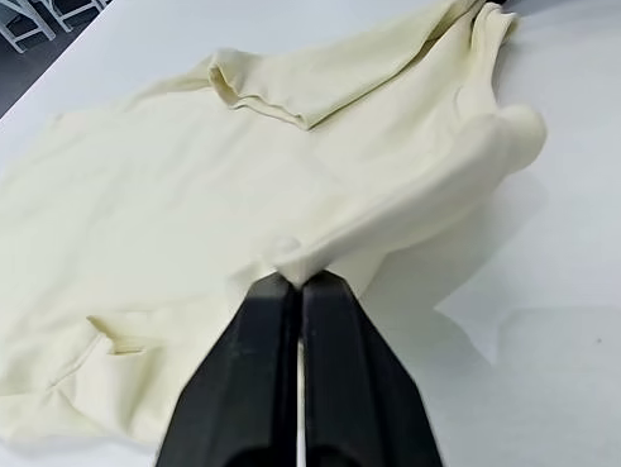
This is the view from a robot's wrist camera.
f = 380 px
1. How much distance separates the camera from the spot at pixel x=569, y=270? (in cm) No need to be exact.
I'd say 14cm.
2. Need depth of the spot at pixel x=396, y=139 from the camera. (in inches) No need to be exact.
Roughly 9in.
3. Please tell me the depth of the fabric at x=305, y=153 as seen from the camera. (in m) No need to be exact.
About 0.25m from the camera.
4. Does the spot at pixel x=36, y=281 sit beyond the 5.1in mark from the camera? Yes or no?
yes
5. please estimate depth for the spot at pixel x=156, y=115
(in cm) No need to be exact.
I'd say 38cm.
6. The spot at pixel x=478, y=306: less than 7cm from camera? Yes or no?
no
